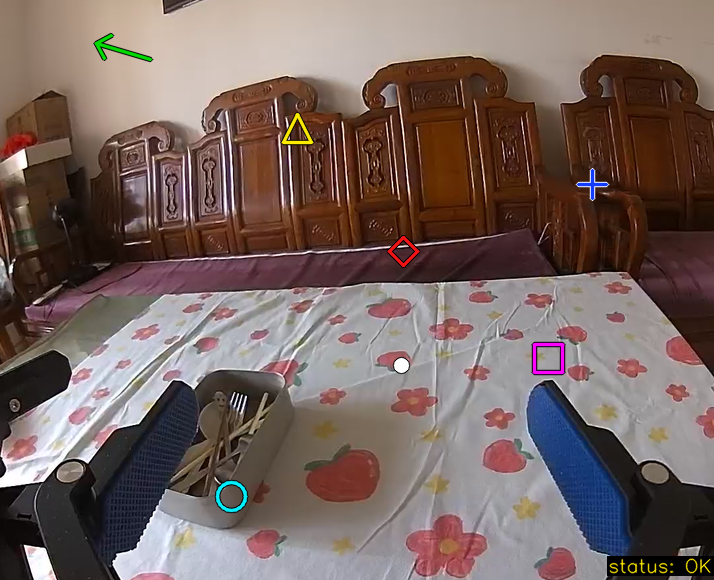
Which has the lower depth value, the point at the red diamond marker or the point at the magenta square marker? The point at the magenta square marker
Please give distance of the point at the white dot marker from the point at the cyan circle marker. About 30.8 centimeters
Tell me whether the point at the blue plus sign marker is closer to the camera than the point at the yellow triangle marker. Yes
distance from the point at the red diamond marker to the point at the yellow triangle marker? About 63.2 centimeters
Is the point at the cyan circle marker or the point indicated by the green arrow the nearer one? The point at the cyan circle marker
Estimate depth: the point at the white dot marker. About 57.2 centimeters
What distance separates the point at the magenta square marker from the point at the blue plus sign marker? About 79.3 centimeters
